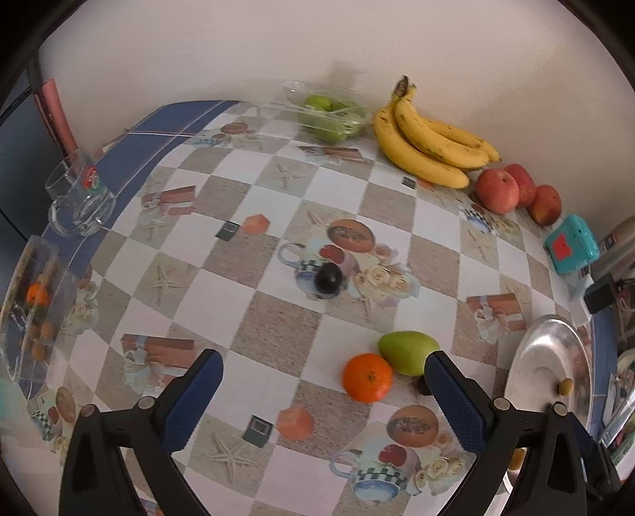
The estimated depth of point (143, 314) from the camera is twenty centimetres.
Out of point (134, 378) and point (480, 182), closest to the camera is point (134, 378).
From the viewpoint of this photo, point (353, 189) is twenty-nine centimetres away.
